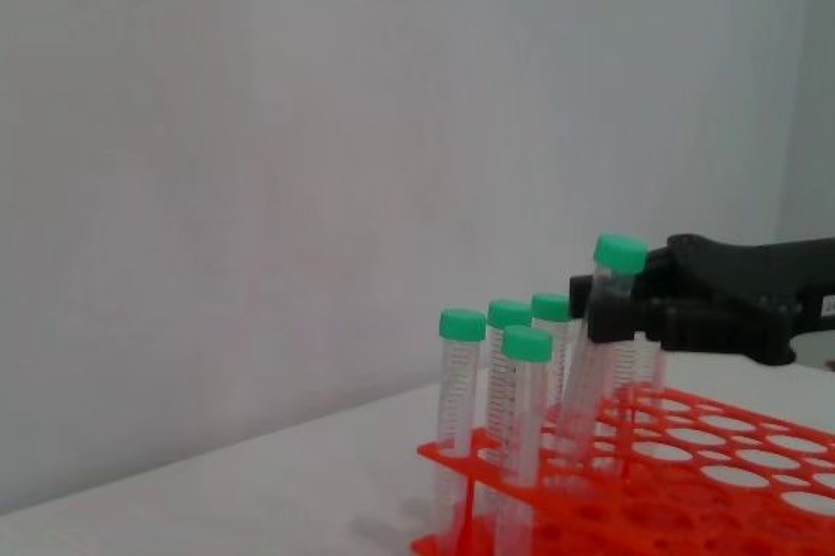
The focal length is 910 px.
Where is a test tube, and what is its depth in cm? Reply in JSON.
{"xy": [460, 324], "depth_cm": 40.4}
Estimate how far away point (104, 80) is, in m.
0.48
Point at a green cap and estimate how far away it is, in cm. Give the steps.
Location: (523, 342)
Endpoints: (503, 340), (551, 348)
Apparent span = √((551 - 503)² + (348 - 340)²) = 49 px
Physical span ≈ 2.0 cm
Depth = focal length · physical span / apparent span = 910 · 2.0 / 49 = 37.1 cm
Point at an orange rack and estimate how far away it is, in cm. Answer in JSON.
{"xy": [700, 474], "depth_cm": 45.1}
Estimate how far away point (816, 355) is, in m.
1.18
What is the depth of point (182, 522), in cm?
44.4
